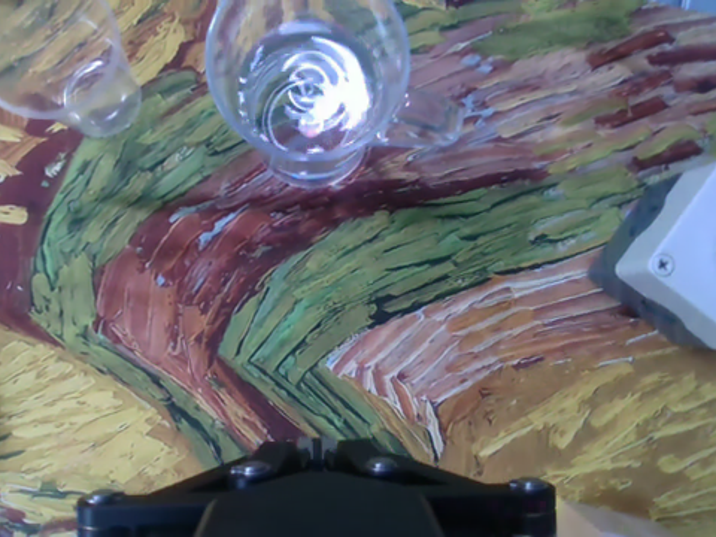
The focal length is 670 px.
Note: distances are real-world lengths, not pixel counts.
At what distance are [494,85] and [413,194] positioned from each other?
0.285 ft

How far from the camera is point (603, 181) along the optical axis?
17.07 inches

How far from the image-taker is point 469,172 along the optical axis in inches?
16.88

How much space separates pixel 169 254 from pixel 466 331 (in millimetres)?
191

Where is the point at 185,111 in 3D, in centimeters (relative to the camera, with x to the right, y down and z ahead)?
(-10.8, -9.9, 42.0)

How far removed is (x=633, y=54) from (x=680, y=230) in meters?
0.147

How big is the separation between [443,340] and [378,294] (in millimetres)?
50

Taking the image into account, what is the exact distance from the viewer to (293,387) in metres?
0.415

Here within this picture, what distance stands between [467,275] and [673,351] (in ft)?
0.444

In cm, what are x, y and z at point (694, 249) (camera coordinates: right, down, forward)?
(17.0, -1.0, 35.1)

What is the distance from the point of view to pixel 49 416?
405mm

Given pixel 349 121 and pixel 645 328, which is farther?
pixel 645 328

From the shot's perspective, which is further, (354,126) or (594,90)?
(594,90)

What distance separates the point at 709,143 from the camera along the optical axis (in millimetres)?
439

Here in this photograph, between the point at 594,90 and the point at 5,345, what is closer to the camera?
the point at 5,345

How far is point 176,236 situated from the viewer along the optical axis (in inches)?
16.26

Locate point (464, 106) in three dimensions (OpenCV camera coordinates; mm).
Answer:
(68, -103, 431)

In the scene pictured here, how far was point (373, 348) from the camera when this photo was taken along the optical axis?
0.419 meters

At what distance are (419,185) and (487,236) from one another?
5.3 centimetres

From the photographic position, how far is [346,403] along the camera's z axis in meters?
0.416

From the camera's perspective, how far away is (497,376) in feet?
1.385
